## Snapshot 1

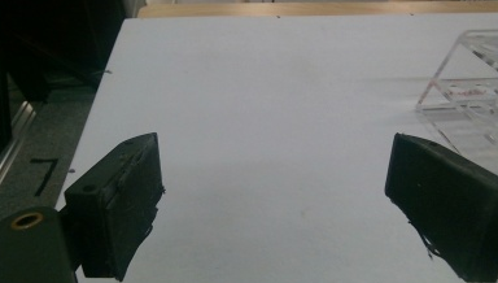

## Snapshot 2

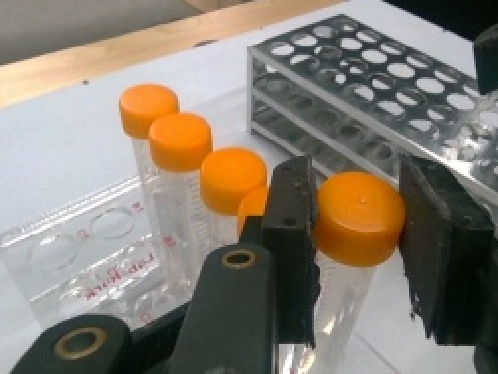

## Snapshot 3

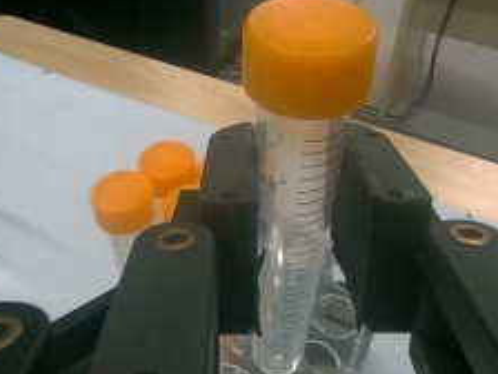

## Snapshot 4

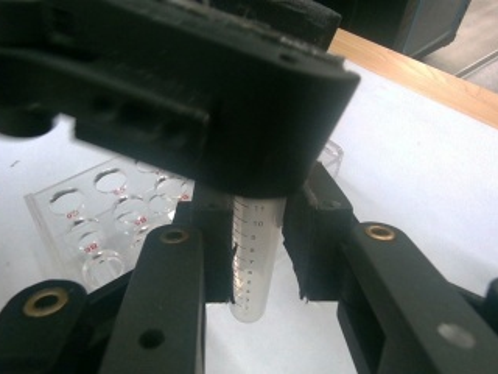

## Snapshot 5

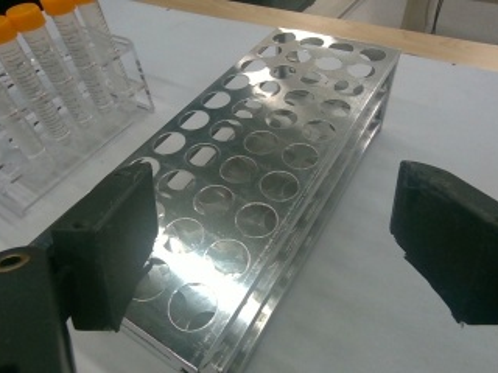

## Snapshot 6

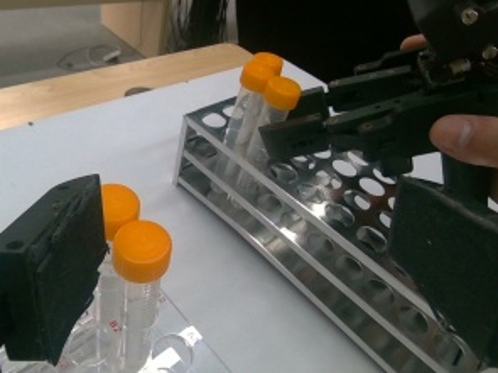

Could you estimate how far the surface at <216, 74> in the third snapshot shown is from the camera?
Roughly 1.721 m

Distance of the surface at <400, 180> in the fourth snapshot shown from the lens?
Roughly 0.278 m

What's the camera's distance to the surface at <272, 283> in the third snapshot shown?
Roughly 0.099 m

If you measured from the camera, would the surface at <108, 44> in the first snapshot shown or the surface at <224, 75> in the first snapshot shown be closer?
The surface at <224, 75> in the first snapshot shown

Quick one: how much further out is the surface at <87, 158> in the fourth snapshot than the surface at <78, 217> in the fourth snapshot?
Roughly 0.128 m

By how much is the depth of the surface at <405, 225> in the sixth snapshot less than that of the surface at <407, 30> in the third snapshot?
1.350 m

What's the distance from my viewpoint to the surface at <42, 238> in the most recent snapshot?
Roughly 0.064 m

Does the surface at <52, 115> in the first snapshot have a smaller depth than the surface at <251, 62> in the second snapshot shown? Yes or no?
No

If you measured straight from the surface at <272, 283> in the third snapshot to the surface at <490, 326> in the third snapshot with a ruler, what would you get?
Roughly 0.050 m

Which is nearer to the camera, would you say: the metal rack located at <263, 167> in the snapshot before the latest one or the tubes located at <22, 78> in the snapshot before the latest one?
The metal rack

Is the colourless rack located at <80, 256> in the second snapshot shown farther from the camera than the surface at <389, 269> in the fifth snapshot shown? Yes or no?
No

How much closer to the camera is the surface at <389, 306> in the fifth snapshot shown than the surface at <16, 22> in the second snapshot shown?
1.833 m

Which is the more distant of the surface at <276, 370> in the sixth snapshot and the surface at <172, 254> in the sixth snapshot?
The surface at <172, 254> in the sixth snapshot

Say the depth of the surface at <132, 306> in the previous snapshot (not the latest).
Roughly 0.132 m

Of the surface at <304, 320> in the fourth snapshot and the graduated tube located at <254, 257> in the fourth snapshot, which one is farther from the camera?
The surface at <304, 320> in the fourth snapshot

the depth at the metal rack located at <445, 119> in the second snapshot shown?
Roughly 0.240 m

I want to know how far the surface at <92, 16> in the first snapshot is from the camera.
Roughly 1.092 m

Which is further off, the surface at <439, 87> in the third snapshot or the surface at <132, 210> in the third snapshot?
The surface at <439, 87> in the third snapshot

